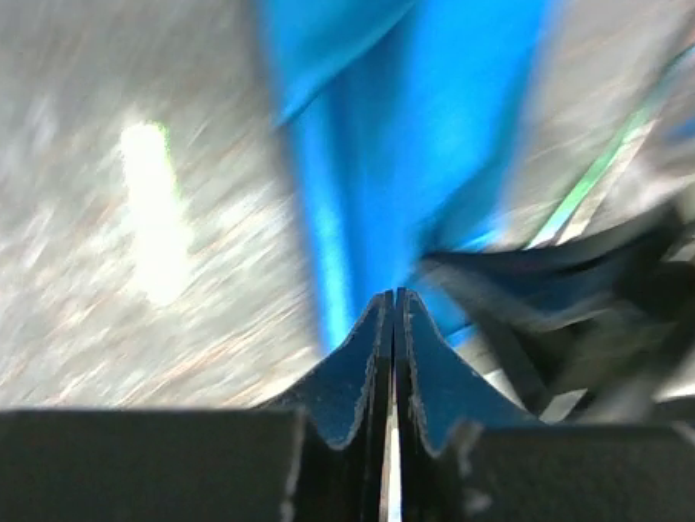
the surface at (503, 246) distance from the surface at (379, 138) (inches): 6
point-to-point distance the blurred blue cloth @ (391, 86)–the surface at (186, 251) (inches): 3
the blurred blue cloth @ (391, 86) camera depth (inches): 7
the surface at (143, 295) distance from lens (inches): 7
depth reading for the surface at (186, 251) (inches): 7
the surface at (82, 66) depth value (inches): 5
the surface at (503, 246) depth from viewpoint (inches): 12
